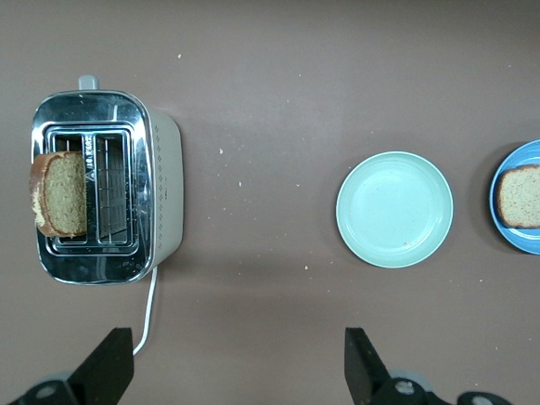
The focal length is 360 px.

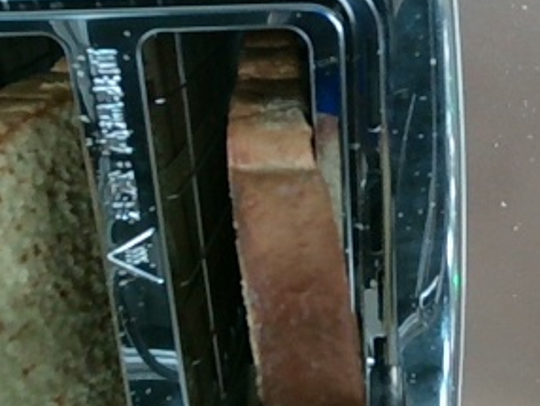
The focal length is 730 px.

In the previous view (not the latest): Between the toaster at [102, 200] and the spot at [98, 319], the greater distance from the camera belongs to the spot at [98, 319].
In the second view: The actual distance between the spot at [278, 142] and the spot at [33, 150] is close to 2 inches.
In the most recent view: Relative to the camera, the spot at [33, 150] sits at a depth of 7 inches.
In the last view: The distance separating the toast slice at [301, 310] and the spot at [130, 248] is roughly 2 inches.
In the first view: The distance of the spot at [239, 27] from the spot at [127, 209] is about 15 inches.
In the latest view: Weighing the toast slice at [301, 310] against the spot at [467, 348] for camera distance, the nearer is the toast slice at [301, 310].
